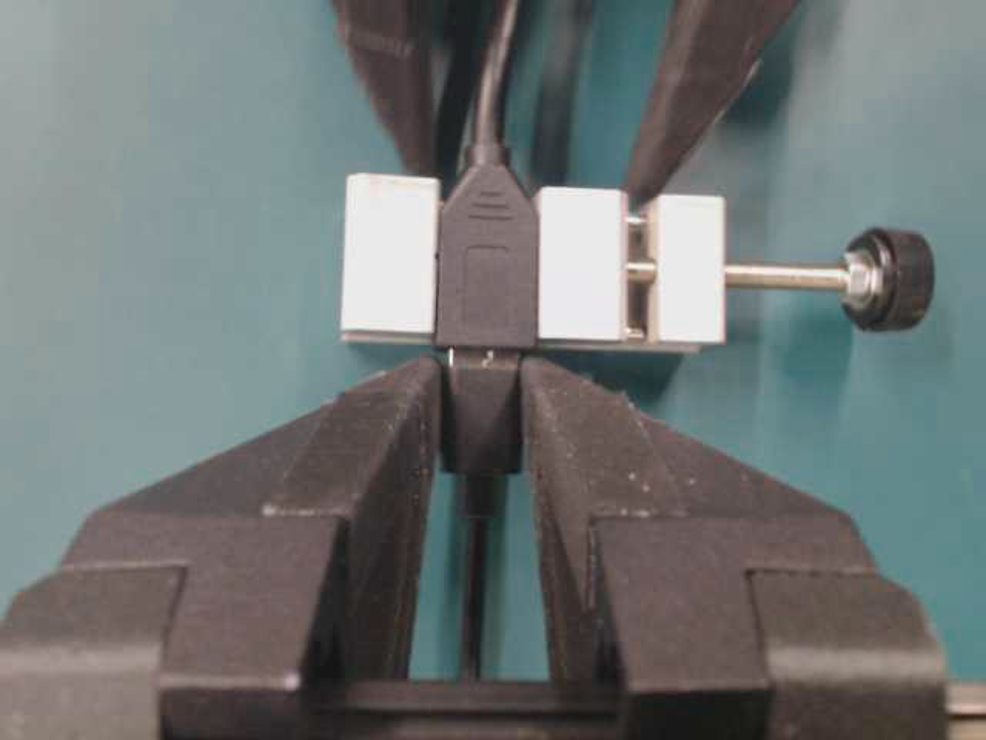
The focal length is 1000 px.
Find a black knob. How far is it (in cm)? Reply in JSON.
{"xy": [898, 304], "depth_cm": 18.4}
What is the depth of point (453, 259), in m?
0.179
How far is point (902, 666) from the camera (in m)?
0.069
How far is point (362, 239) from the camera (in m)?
0.168
